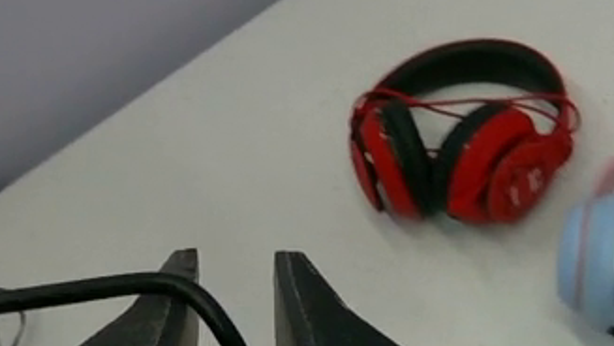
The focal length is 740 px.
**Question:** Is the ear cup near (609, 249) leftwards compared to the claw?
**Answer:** No.

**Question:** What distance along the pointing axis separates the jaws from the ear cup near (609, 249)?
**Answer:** Approximately 15.1 centimeters.

